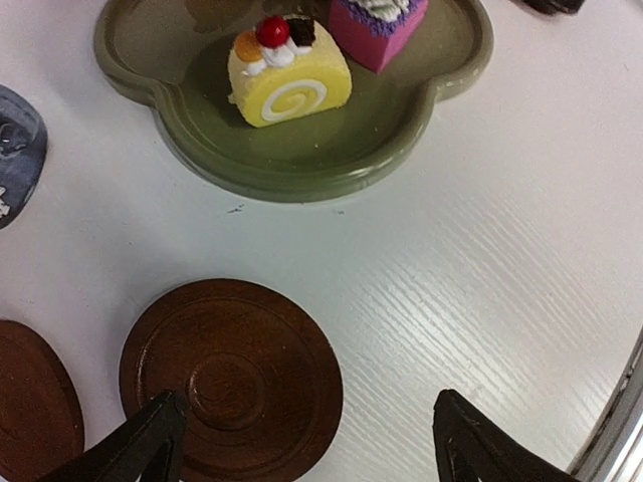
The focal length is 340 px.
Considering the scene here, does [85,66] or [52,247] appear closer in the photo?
[52,247]

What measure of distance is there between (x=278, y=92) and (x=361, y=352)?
0.131 m

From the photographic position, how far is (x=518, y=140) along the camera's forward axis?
0.632 ft

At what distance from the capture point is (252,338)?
0.503ft

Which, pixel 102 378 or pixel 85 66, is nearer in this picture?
pixel 102 378

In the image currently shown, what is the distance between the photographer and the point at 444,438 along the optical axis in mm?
82

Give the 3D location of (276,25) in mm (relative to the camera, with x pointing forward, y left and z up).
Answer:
(125, 15, 88)

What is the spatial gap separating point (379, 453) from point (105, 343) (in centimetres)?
15.4

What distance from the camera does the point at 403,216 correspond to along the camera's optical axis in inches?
6.95

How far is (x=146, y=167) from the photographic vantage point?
174 millimetres

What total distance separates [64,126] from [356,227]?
197mm

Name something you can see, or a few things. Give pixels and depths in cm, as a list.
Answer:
- saucer (231, 372): 15.1 cm
- stand (301, 151): 17.4 cm

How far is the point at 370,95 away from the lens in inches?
7.28

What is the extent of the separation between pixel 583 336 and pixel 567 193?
97mm

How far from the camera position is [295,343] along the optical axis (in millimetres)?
154

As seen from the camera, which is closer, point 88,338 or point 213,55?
point 88,338

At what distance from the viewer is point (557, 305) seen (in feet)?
0.563

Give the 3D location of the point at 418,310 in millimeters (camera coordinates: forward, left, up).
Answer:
(167, -54, -39)
